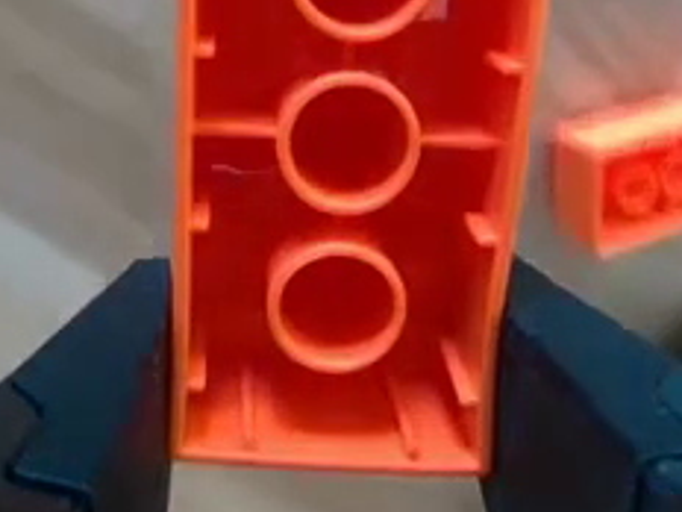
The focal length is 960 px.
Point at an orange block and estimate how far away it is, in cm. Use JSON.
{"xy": [659, 160], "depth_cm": 27.6}
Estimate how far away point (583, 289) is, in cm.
30.9
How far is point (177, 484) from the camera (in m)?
0.278
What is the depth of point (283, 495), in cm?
29.2
